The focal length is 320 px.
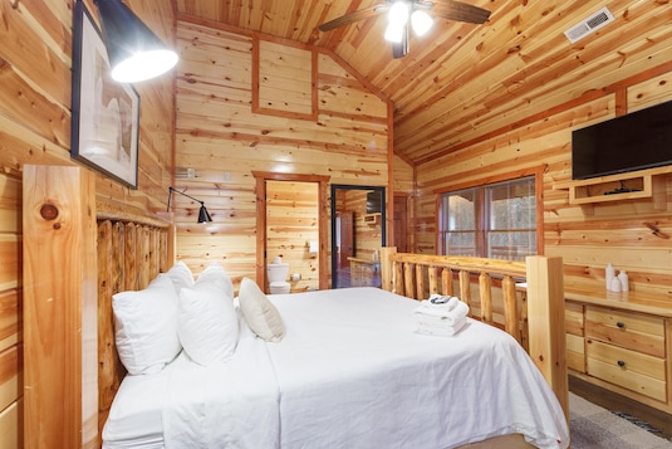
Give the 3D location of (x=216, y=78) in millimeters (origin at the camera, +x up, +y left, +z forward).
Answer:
(1913, 1548, 4315)

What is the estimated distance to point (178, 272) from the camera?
7.82 ft

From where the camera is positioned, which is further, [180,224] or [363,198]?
[363,198]

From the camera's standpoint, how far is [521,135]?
4.00 m

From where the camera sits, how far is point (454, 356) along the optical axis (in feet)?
4.91

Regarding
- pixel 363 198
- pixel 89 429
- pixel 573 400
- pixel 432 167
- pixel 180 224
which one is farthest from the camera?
pixel 363 198

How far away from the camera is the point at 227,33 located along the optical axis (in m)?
4.38

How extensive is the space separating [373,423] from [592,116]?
3697 mm

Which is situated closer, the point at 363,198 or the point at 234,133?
the point at 234,133

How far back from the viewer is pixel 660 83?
8.64 ft

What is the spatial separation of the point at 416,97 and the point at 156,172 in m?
3.62

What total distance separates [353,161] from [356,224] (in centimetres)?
316

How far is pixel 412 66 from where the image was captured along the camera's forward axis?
4.22 metres

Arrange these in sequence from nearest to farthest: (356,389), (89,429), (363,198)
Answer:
(89,429) < (356,389) < (363,198)

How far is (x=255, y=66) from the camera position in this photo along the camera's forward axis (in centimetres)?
447

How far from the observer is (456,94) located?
426 centimetres

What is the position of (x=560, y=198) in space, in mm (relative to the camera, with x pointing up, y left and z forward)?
(301, -2588, 3525)

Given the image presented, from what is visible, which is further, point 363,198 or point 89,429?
point 363,198

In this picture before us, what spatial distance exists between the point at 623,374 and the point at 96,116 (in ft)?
12.5

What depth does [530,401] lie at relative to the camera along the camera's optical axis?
61.1 inches

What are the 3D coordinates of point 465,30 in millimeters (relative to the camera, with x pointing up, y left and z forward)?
(2073, -1400, 3373)

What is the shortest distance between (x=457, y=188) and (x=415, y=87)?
5.56 feet

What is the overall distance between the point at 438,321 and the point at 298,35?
4339mm
